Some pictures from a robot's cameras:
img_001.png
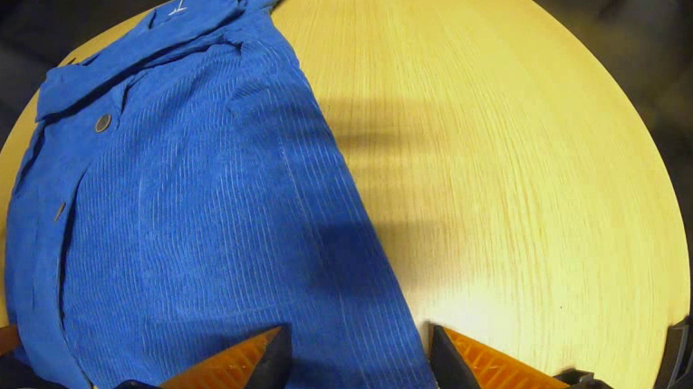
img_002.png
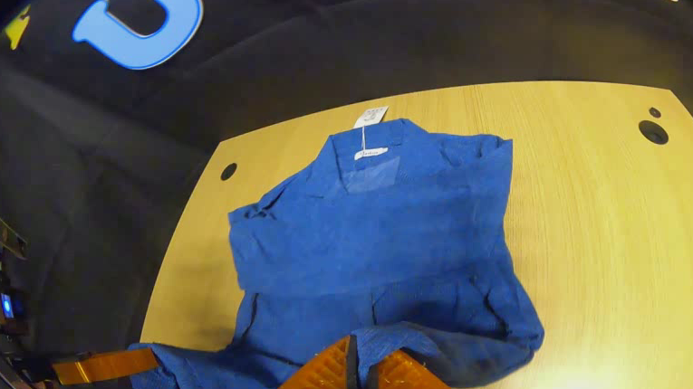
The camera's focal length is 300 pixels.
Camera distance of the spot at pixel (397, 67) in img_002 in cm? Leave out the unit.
45.4
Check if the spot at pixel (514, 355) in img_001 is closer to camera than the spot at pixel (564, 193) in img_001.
Yes.
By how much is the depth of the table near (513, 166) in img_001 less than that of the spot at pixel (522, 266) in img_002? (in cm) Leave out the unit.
9.9
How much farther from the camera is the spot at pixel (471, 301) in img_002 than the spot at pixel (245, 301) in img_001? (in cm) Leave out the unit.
12.2
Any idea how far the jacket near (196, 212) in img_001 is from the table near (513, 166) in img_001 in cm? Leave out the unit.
19.6
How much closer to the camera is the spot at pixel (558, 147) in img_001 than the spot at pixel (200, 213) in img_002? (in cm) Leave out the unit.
46.1
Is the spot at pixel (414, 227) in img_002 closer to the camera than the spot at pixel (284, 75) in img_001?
No.
